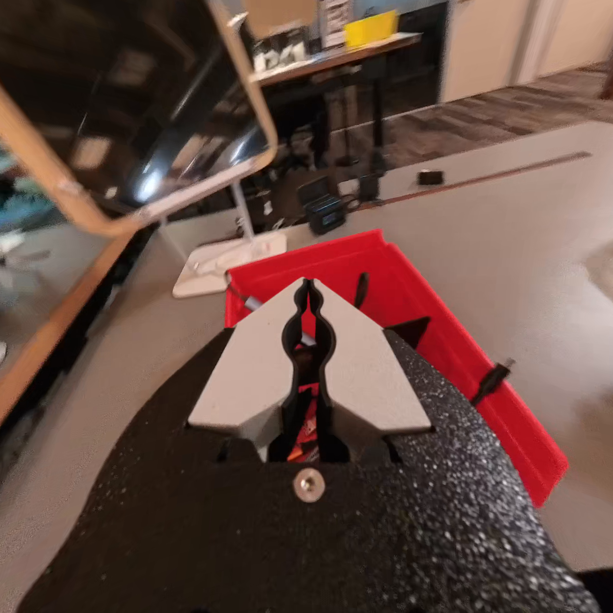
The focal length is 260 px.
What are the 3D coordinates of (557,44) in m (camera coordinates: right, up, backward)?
(3.076, 3.205, -3.146)

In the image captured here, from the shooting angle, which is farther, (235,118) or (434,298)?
(235,118)

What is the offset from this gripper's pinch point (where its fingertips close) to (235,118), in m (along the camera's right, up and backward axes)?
(-0.114, 0.287, -0.262)

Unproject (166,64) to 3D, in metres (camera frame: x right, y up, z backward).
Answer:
(-0.191, 0.331, -0.352)

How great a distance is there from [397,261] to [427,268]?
14.4 centimetres

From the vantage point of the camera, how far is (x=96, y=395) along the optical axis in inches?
14.56

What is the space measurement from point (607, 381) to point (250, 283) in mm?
412

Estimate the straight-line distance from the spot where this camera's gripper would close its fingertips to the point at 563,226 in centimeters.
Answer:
52.2

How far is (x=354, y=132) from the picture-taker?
338.8 centimetres

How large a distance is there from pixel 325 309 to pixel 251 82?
0.488m

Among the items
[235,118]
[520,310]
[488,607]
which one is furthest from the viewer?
[235,118]

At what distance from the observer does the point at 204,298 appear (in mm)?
476

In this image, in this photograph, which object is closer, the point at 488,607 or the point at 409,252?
the point at 488,607

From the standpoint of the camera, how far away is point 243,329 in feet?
0.311

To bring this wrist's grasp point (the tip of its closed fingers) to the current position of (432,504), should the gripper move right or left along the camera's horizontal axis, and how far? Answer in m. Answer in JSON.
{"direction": "right", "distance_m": 0.023}

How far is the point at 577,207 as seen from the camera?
1.488 ft

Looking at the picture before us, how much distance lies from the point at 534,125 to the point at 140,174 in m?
3.479

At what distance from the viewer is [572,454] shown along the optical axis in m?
0.229

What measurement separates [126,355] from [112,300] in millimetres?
181

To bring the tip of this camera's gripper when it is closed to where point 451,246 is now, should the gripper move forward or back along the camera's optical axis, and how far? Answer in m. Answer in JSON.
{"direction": "forward", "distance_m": 0.294}

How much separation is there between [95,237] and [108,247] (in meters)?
0.091

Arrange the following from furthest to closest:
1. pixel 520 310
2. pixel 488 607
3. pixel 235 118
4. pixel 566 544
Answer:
1. pixel 235 118
2. pixel 520 310
3. pixel 566 544
4. pixel 488 607

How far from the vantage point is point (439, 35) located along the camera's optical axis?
2.999 m

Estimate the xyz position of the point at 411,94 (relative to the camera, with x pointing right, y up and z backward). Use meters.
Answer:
(1.370, 2.771, -3.369)

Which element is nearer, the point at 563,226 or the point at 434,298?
the point at 434,298

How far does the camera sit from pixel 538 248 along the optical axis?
0.404 metres

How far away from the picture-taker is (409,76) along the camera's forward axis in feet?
10.615
